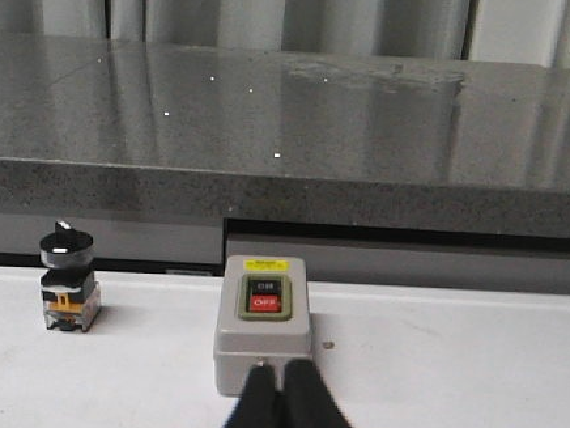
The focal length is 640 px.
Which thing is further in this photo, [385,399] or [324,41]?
[324,41]

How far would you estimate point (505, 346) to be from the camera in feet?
1.497

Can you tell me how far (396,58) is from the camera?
102.1 centimetres

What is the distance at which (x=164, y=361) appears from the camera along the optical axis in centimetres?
42.2

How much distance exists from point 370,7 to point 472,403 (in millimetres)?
803

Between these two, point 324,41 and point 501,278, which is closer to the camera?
point 501,278

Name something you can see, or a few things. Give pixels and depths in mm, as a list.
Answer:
- grey box [263, 335]: 373 mm

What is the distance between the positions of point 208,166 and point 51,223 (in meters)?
0.137

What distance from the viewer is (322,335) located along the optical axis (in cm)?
45.7

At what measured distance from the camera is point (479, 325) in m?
0.480

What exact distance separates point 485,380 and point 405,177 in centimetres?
16.4

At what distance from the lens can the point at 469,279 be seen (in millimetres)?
532

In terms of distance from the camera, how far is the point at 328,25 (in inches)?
44.02

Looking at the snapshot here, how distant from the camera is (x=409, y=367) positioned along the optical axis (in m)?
0.428

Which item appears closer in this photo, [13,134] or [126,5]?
[13,134]

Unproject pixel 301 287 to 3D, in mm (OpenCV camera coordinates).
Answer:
(11, 48, 421)

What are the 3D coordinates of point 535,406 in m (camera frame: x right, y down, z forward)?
(0.154, 0.119, 0.397)

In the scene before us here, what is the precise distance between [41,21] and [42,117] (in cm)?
55.7
